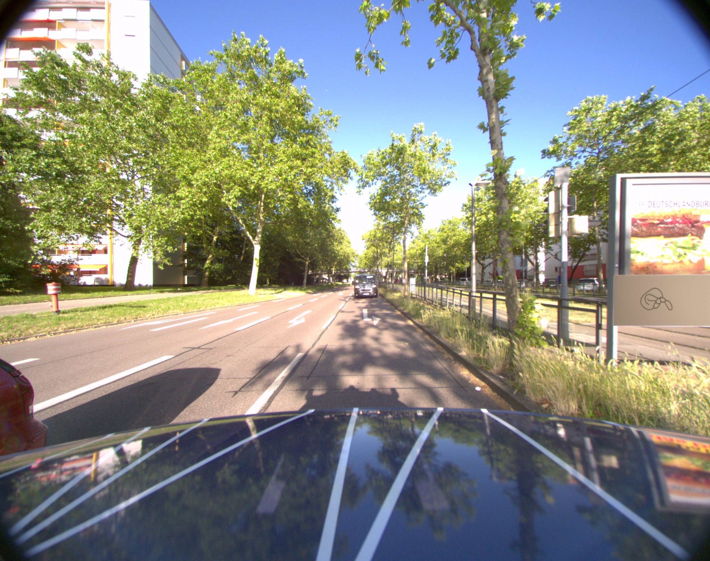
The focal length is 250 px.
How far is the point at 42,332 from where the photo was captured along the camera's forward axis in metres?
8.17

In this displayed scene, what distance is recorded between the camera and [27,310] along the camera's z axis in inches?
445

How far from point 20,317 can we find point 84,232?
672 cm

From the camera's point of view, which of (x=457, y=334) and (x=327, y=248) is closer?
(x=457, y=334)

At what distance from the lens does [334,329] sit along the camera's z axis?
342 inches

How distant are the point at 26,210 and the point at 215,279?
2038 centimetres

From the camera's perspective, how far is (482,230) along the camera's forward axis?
29.6 meters

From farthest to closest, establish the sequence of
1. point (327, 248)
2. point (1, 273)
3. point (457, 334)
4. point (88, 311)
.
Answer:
point (327, 248) → point (1, 273) → point (88, 311) → point (457, 334)

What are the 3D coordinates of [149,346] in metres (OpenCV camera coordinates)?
(-5.85, 1.80, 7.06)

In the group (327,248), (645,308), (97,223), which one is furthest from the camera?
(327,248)

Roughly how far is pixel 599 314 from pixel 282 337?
7.29 meters

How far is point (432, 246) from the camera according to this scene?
5101 cm

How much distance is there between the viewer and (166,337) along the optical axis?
8212 millimetres

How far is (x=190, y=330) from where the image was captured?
9.24m

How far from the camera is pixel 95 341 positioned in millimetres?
7783

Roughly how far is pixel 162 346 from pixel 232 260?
35.6 m

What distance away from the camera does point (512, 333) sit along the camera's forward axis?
412 cm

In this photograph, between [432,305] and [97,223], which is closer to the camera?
[432,305]

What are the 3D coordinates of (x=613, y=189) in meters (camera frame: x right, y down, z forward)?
(3.37, -1.23, 3.27)

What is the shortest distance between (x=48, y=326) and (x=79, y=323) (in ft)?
2.42

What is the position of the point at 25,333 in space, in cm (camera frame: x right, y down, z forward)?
(-1039, 159, 783)

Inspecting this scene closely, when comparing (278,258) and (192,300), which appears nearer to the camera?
(192,300)

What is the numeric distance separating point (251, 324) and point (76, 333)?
5637 mm
